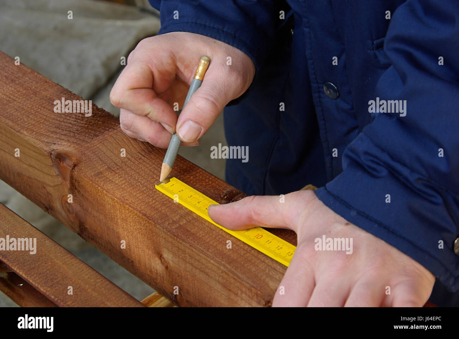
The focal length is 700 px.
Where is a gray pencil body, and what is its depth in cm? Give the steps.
Pixel: (175, 137)
Edge pixels: (168, 165), (195, 78)
Size in pixels = sqrt((195 - 168)^2 + (165 - 78)^2) = 91 px
Actual size: about 7.7 cm
Depth = focal length * actual size / size in pixels = 700 * 7.7 / 91 = 59.2 cm
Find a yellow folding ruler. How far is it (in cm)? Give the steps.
Pixel: (245, 236)
Edge pixels: (157, 183), (291, 258)
Size in pixels = sqrt((291 - 157)^2 + (258 - 183)^2) = 154 px
Actual size: about 11.9 cm
Depth = focal length * actual size / size in pixels = 700 * 11.9 / 154 = 54.1 cm
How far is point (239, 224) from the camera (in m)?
0.534
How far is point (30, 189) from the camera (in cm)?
63.6
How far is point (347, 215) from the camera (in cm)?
50.6
